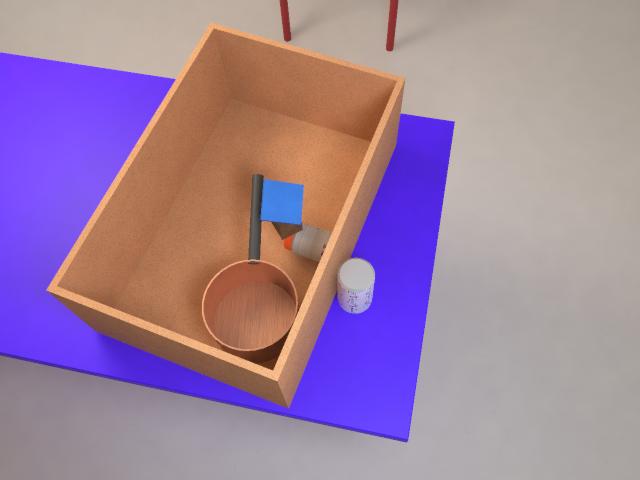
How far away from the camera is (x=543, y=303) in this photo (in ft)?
6.039

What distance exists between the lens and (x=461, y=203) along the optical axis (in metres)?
1.993

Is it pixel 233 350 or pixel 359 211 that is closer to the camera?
pixel 233 350

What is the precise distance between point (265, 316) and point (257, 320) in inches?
0.66

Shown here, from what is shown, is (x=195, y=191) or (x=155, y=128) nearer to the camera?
(x=155, y=128)

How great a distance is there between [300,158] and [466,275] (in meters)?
0.788

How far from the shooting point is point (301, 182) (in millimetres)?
1309

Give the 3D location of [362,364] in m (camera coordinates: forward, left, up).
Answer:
(1.142, -0.078, -0.229)

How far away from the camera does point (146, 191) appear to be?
3.839 feet

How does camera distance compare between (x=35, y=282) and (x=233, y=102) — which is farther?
(x=233, y=102)

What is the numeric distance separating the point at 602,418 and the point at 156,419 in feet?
4.020

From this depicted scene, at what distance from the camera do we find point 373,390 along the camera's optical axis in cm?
112.1

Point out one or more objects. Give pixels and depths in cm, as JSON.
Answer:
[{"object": "jar", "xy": [308, 242], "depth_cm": 118.3}, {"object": "can", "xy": [355, 285], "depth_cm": 107.9}]

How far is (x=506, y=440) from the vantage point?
1.678 m

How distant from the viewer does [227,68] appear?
4.307 ft

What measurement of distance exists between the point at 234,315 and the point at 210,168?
0.339 meters

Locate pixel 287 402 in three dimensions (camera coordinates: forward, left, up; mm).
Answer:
(1073, 56, -280)

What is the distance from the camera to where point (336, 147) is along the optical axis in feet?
4.411
